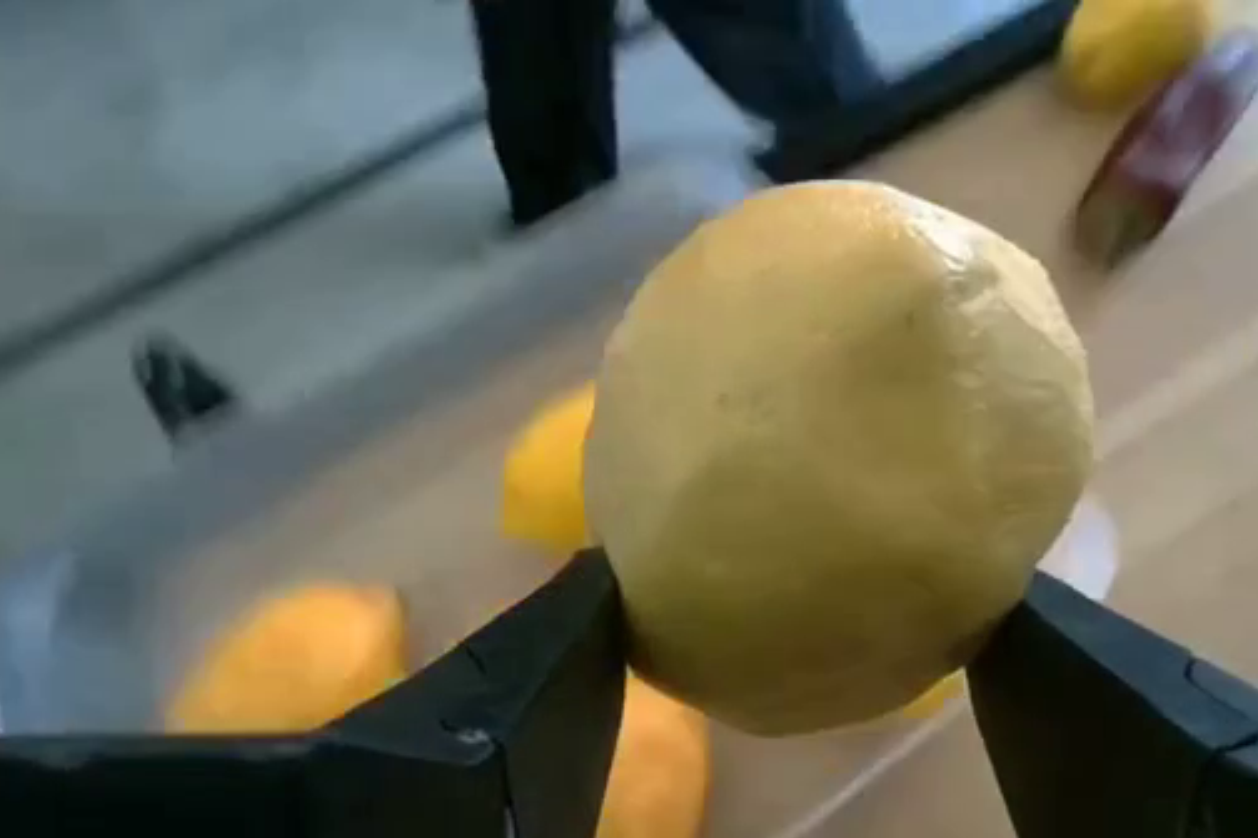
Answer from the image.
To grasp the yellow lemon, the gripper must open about five centimetres.
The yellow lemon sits seven centimetres from the camera.
